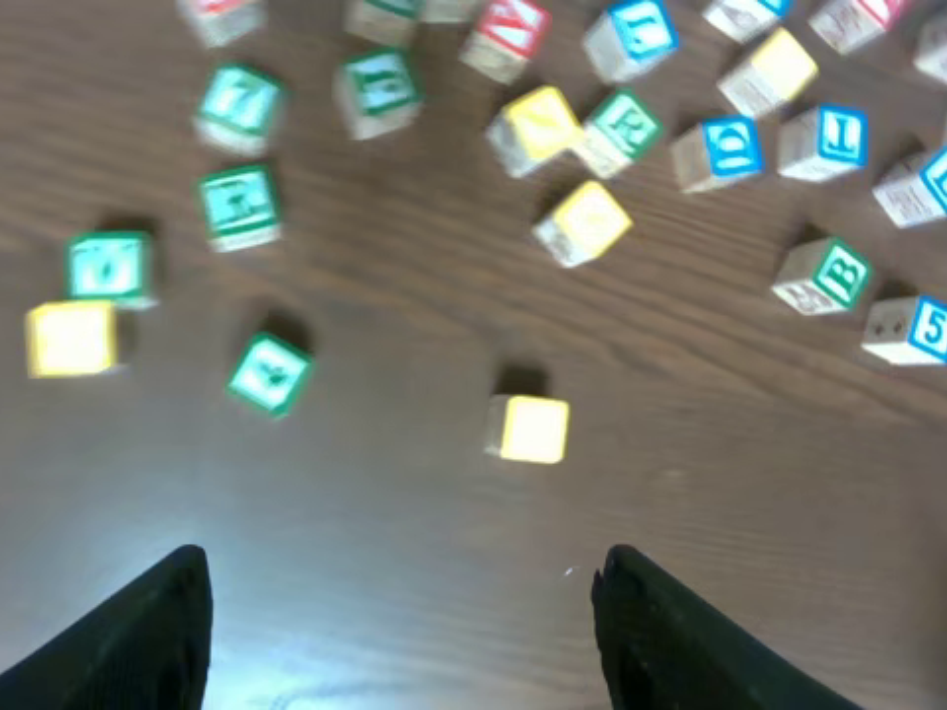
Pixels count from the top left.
The green-framed cube located at 273,371 is located 0.21 m from the end effector's fingertips.
For the fingertips to be even with the yellow-faced cube located at 72,334, the arm must advance 0.18 m.
The left-right offset of the yellow-faced cube located at 72,334 with respect to the end effector is 0.14 m left.
